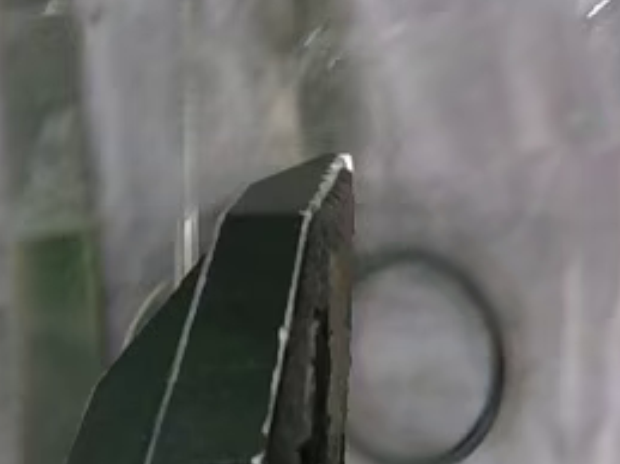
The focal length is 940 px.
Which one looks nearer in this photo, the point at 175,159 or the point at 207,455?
the point at 207,455

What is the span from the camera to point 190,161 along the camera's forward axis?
4.71 inches

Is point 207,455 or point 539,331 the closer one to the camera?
point 207,455

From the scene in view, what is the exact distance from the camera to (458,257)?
0.115 m

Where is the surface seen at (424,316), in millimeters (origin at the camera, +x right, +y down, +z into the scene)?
(14, 10, 114)

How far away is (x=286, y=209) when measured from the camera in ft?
0.282

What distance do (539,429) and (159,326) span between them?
58mm

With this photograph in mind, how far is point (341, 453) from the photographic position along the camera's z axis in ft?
0.272

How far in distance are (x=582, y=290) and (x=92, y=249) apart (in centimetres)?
6.0

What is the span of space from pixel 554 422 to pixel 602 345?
11 millimetres

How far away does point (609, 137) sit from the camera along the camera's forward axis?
11.5 cm

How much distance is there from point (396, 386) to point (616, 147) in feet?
0.131

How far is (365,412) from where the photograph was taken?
114 mm

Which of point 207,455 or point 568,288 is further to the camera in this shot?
point 568,288

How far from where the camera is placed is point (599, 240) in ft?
0.372

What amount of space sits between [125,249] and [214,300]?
49mm

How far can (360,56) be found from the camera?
120 mm

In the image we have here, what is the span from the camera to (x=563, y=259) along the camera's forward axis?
0.113 meters

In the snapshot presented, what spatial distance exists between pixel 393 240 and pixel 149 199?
0.031 meters

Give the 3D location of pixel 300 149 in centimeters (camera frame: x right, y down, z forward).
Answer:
(-0.1, -1.0, 11.9)

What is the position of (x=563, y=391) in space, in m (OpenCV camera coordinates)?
(0.030, 0.019, 0.112)
